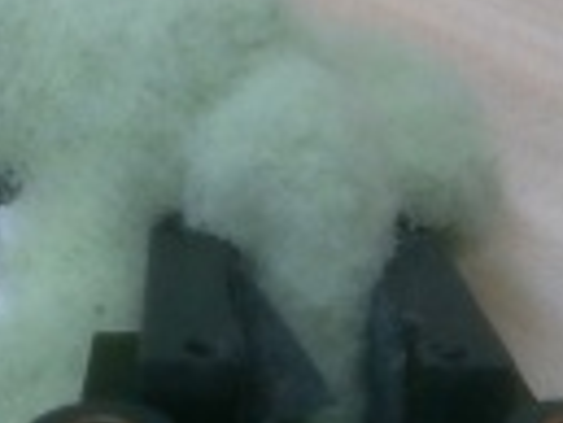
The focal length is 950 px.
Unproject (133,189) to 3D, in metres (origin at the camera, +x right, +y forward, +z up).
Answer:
(-0.015, 0.091, 0.002)

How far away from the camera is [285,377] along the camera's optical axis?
0.287 feet

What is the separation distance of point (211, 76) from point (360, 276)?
0.024 metres

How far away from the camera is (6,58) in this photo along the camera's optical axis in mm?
91

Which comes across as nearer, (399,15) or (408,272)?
(408,272)

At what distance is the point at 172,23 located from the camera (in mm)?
92

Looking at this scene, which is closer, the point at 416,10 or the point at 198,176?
the point at 198,176

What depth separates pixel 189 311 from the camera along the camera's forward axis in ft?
0.257

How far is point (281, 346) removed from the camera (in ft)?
0.288

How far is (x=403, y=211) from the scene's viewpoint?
0.095 m

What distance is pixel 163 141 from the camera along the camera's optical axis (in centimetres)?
9.1

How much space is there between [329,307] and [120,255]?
0.021m

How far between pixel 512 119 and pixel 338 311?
5.1cm

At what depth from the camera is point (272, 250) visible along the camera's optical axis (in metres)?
0.088

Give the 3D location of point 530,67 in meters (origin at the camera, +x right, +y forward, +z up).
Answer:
(0.033, 0.130, 0.019)

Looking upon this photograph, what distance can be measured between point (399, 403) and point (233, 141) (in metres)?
0.029

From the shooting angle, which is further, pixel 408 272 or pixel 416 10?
pixel 416 10

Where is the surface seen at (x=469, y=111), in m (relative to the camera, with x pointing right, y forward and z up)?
(0.018, 0.096, 0.010)

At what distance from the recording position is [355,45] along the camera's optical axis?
9.8 centimetres

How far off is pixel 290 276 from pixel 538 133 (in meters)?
0.052
